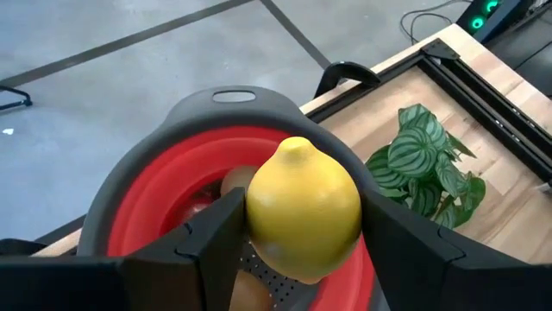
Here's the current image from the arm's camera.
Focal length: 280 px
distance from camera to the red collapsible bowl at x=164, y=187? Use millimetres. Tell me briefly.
213 mm, roughly.

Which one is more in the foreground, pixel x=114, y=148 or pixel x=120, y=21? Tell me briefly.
Pixel x=114, y=148 is nearer the lens.

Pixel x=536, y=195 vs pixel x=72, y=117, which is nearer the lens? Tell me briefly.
Pixel x=536, y=195, it seems.

